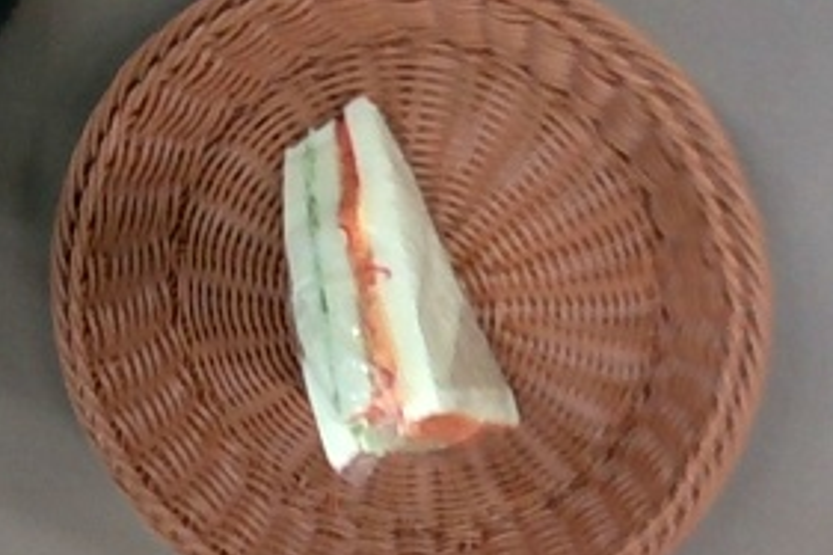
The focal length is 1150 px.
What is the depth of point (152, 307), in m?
0.514
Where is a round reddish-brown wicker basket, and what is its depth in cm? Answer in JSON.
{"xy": [677, 437], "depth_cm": 48.0}
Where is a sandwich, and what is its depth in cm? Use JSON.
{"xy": [380, 289], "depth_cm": 41.6}
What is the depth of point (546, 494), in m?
0.522
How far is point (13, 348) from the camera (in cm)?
55.2
